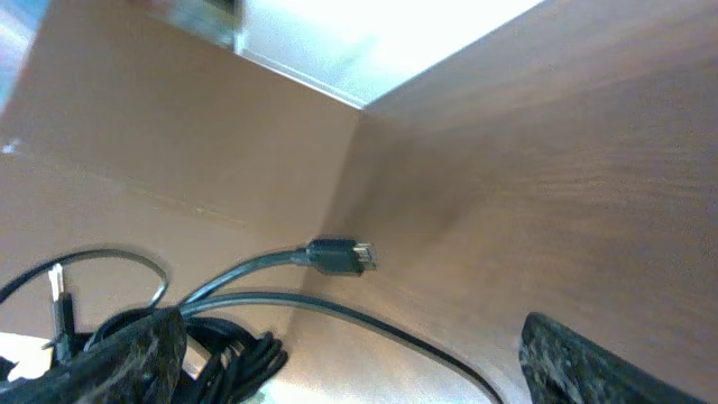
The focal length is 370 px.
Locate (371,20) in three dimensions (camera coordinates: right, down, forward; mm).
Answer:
(27, -306, 618)

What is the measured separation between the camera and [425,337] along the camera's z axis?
0.431m

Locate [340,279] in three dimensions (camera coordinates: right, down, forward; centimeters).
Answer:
(-3.2, 16.3, 74.4)

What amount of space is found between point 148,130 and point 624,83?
949 mm

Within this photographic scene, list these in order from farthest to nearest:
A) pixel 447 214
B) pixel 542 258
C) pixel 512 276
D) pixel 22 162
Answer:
pixel 22 162
pixel 447 214
pixel 512 276
pixel 542 258

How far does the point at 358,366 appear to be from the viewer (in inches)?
21.90

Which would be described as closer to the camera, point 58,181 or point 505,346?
point 505,346

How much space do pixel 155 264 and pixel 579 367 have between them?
100.7 centimetres

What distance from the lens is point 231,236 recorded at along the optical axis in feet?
3.179

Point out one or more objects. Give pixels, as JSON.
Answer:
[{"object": "loose cable", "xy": [342, 257]}]

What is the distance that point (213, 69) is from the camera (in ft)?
3.093

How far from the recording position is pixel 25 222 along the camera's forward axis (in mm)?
818

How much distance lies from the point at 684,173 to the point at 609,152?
0.197ft

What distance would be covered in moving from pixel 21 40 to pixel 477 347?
43.38 inches

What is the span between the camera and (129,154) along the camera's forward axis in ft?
2.893

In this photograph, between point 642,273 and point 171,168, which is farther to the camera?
point 171,168

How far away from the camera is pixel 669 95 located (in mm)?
266

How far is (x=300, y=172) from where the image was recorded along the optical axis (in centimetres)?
102.5
